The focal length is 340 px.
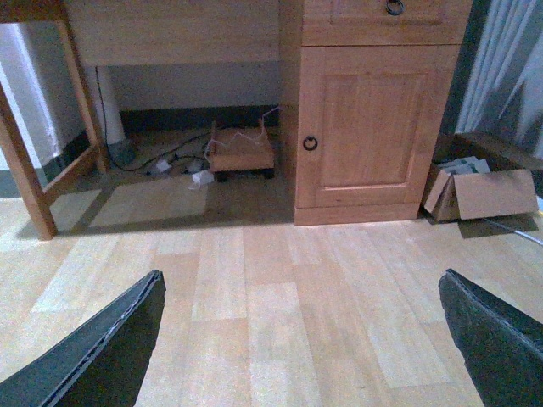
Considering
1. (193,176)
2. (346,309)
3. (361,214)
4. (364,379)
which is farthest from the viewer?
(193,176)

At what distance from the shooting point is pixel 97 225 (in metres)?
1.103

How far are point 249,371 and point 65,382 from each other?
663 millimetres

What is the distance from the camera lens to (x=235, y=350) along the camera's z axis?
699mm

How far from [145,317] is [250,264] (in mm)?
846

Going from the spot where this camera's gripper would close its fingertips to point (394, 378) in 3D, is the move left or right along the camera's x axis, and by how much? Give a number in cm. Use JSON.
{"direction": "right", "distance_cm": 22.6}

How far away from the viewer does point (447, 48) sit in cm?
84.1

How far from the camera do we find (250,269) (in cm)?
90.7

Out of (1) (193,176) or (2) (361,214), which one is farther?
(1) (193,176)

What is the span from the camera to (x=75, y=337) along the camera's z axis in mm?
72

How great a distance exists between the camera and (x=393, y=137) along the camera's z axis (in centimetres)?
95.1

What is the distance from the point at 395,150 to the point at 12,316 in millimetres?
1064

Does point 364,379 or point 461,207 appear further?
point 461,207

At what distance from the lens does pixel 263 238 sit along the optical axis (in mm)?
1020

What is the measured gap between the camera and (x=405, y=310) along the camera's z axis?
0.777m

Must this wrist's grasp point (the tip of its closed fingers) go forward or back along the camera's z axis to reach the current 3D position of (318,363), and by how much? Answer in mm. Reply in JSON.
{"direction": "forward", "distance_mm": 571}

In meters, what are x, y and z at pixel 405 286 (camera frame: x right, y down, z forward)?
(0.337, 0.198, 0.846)

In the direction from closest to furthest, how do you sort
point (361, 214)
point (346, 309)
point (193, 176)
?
1. point (346, 309)
2. point (361, 214)
3. point (193, 176)

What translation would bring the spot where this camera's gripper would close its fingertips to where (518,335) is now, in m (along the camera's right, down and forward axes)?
(0.046, 0.005, -0.028)

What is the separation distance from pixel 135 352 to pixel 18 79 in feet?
4.472

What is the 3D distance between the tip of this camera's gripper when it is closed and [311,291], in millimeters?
766

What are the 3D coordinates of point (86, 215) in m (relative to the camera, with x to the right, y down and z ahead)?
(-0.636, 0.029, 1.155)

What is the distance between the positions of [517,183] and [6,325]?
1.355 metres

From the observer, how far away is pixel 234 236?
1.031m

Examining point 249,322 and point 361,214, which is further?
point 361,214

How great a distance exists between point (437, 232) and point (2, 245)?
132.3 cm

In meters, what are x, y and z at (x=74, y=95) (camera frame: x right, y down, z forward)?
(-0.798, -0.453, 1.353)
